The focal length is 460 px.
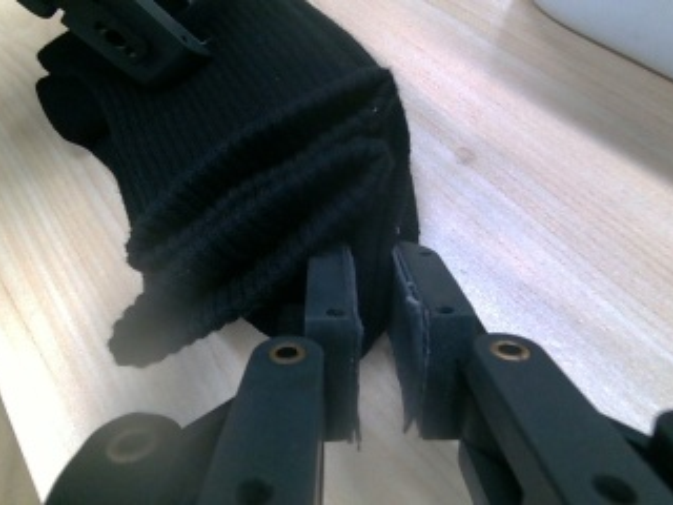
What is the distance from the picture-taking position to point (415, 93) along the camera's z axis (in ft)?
0.496

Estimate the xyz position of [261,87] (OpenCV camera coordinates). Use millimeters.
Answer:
(-22, -50, 136)

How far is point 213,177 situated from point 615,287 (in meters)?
0.103

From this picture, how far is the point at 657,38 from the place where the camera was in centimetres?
12.7

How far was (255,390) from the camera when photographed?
0.062m

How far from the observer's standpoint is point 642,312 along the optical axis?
11.2 centimetres

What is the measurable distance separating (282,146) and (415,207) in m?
0.044

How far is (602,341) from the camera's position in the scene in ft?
0.364

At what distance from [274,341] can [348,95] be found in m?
0.069

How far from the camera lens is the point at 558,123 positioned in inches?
5.37

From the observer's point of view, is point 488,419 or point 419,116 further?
point 419,116

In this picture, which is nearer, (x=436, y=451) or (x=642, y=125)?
(x=436, y=451)

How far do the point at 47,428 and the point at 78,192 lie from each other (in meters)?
0.082

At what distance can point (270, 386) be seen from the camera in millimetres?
63

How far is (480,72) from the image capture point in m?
0.149

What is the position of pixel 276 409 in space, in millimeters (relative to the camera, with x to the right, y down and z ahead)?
(-8, 20, 59)

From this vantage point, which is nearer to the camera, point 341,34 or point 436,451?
point 436,451

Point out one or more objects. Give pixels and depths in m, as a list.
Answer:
- cloth [253, 177]: 0.115 m
